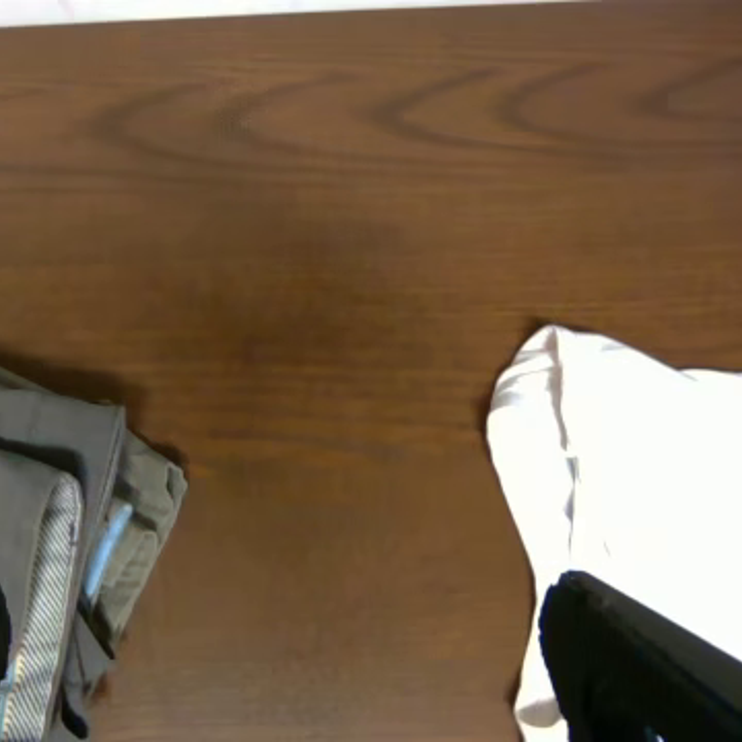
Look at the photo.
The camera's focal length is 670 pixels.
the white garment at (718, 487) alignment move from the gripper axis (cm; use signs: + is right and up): (+25.3, -15.5)
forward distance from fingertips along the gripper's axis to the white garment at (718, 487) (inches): 9.6
